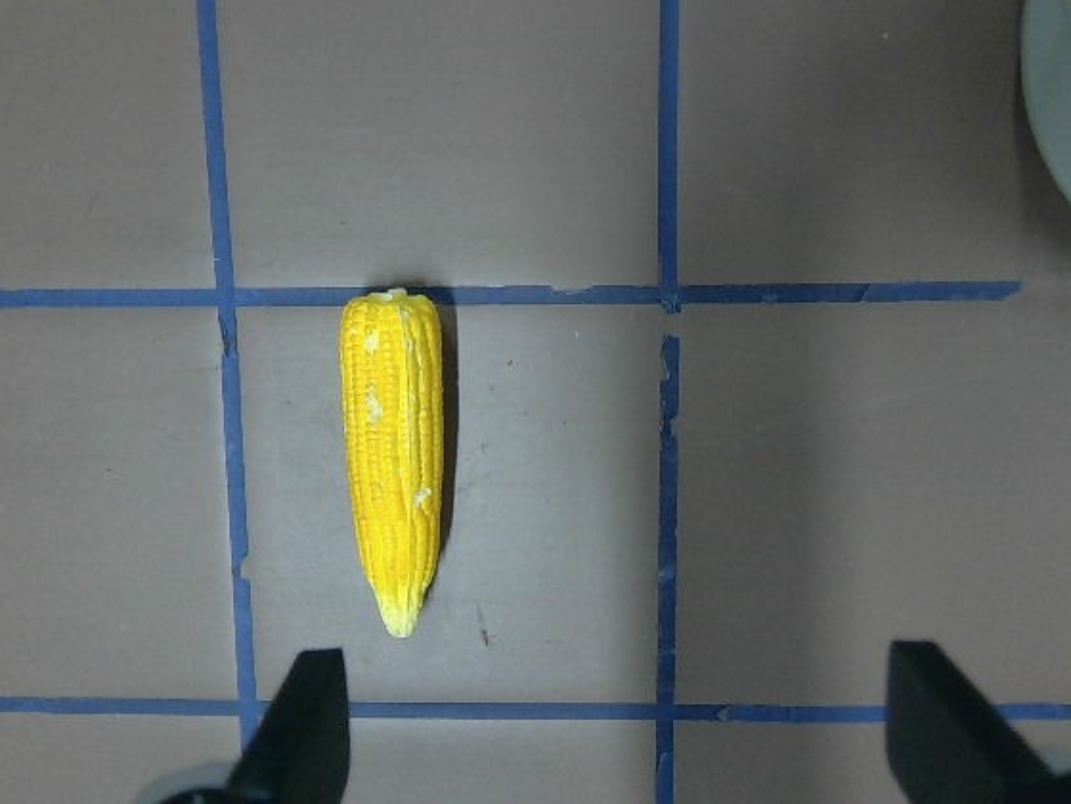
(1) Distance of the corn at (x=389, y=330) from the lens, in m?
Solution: Approximately 0.433 meters.
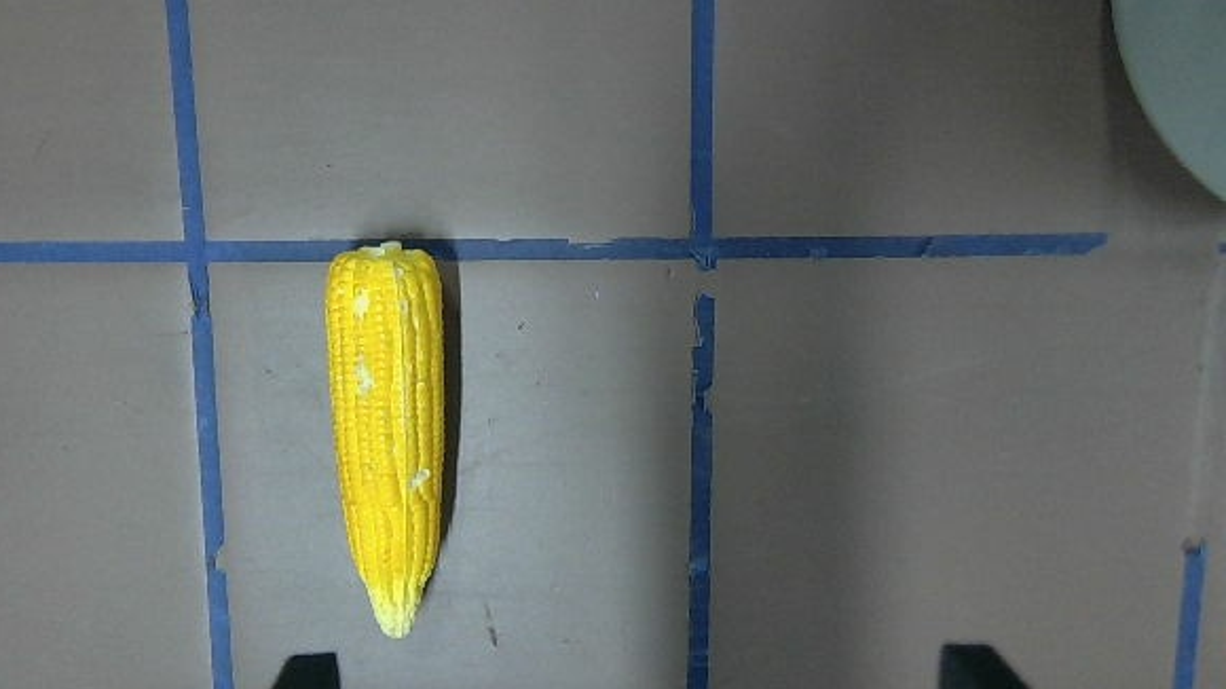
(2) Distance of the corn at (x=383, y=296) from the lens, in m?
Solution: Approximately 0.418 meters.
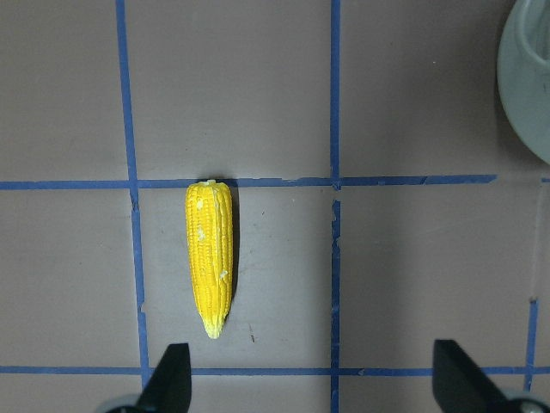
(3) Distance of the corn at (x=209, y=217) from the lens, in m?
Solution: Approximately 0.427 meters.
